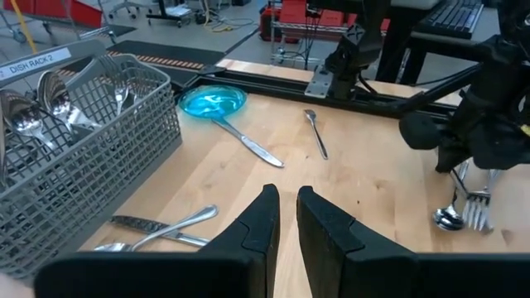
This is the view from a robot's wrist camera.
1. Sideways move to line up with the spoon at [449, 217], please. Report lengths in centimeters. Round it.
Right 25 cm
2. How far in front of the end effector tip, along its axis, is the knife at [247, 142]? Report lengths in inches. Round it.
Roughly 16 in
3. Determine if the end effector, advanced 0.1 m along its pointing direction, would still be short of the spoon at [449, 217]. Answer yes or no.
Yes
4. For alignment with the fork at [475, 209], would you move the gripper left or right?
Right
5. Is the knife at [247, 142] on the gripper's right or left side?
Left
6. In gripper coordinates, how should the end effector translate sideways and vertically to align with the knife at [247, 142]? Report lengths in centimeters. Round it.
Left 5 cm, down 11 cm
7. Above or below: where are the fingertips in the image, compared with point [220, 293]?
Above
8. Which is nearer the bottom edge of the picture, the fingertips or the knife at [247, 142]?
The fingertips
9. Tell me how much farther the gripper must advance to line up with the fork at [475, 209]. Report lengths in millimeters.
Roughly 239 mm
